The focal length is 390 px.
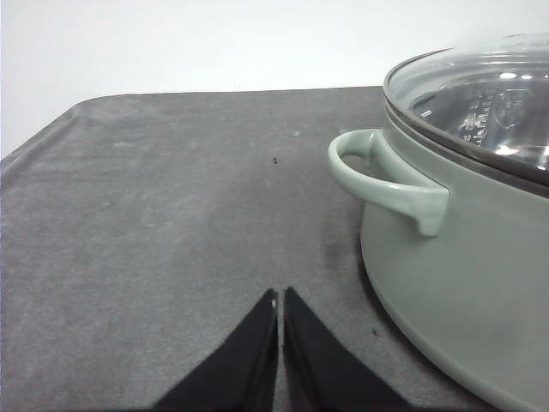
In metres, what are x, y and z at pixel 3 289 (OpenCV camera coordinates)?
(-0.221, 0.066, 0.305)

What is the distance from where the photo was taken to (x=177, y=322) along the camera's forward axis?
0.273 metres

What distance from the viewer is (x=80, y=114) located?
65.0 cm

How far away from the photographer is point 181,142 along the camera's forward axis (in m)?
0.538

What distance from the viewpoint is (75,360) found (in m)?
0.250

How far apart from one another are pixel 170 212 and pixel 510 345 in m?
0.311

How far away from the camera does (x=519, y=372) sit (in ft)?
0.563

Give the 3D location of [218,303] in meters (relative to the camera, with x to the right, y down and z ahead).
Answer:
(-0.049, 0.072, 0.286)

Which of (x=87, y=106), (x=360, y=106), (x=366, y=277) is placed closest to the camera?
(x=366, y=277)

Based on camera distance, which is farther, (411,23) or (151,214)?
(411,23)

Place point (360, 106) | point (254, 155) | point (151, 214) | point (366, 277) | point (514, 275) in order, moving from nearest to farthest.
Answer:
point (514, 275) < point (366, 277) < point (151, 214) < point (254, 155) < point (360, 106)

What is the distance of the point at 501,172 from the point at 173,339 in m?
0.218

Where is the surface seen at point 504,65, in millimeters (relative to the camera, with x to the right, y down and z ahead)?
(163, -104, 291)

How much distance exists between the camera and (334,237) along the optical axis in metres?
0.348

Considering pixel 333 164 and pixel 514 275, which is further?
pixel 333 164

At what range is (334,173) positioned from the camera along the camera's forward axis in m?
0.190

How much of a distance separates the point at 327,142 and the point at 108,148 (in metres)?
0.293

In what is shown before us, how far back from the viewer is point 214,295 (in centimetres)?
29.3

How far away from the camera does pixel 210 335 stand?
0.862 feet

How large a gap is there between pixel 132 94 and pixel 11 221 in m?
0.417

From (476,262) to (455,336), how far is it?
4.8 cm

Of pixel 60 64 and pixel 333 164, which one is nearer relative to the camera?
pixel 333 164

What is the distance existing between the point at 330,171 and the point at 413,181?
3.9 cm
